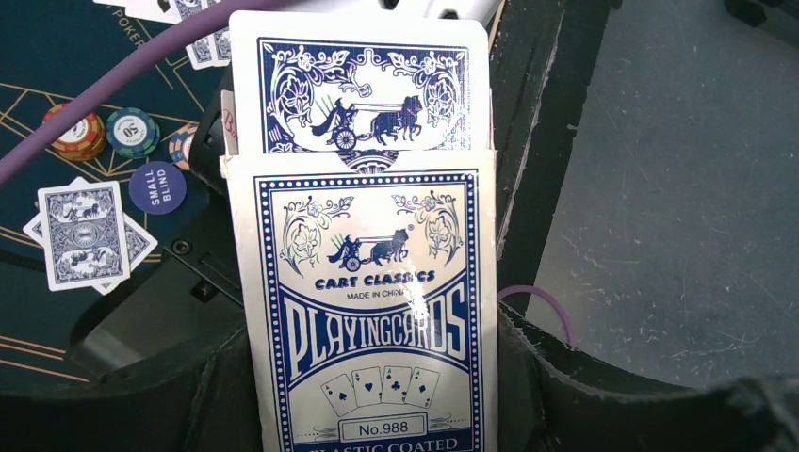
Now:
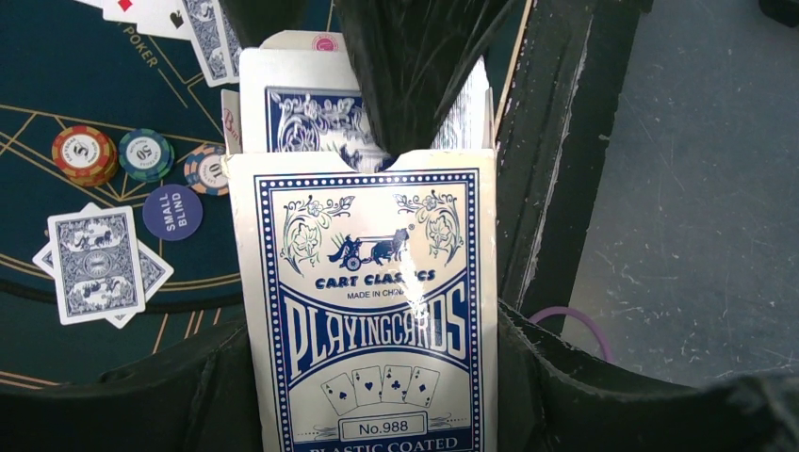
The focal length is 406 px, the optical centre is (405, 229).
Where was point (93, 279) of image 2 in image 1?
[81, 249]
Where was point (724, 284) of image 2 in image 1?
[682, 269]
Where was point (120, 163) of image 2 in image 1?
[107, 139]
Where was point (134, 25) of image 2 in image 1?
[123, 9]
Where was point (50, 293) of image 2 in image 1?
[39, 261]
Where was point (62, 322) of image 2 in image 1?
[51, 289]
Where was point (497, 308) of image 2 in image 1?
on the gripper
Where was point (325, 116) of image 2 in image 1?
moved
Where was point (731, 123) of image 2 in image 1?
[694, 117]
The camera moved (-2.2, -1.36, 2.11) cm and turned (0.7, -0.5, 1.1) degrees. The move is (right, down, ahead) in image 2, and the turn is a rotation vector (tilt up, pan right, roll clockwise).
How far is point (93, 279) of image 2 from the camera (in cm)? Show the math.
Same point in image 1: (81, 249)
Lens distortion: small
With the camera's turn undone = (81, 249) rotated by (-0.7, 0.5, -1.1) degrees = (87, 260)
Shift in y = 260 - 279 = -19 px
Pixels from centre = 260 - 229 = 31 px
Depth = (focal length × move down - pixels from centre × move ahead) / shift = (406 × (-1.36) - 31 × 2.11) / (-19) = (-552.16 - 65.41) / (-19) = -617.57 / (-19) = 32.5 cm
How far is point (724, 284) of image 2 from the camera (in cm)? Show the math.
Same point in image 1: (682, 269)
Lens distortion: small
With the camera's turn undone = (682, 269) rotated by (-0.7, 0.5, -1.1) degrees = (688, 269)
Shift in x = 688 - 724 = -36 px
Pixels from centre = 688 - 405 = 283 px
Depth = (focal length × move right - pixels from centre × move ahead) / shift = (406 × (-2.2) - 283 × 2.11) / (-36) = (-893.2 - 597.13) / (-36) = -1490.33 / (-36) = 41.4 cm
